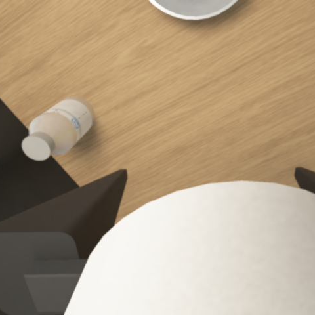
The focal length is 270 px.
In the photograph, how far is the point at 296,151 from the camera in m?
0.402

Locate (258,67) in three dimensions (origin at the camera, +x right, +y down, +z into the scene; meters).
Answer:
(0.138, -0.121, 0.354)

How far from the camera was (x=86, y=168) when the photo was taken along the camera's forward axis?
1.535 feet

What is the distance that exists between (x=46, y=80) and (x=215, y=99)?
0.237 meters

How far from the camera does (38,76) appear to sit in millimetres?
406

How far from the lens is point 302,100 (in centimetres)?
36.5

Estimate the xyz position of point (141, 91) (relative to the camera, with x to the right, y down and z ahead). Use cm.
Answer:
(-2.0, -9.3, 39.4)

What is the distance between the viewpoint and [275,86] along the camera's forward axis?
362 mm

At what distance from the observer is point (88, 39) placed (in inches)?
14.65

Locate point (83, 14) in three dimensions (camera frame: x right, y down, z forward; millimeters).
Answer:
(-90, -179, 359)

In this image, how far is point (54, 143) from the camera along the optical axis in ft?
1.086

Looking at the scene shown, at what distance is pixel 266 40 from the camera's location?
0.337 m

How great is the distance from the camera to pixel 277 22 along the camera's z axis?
32.6 cm
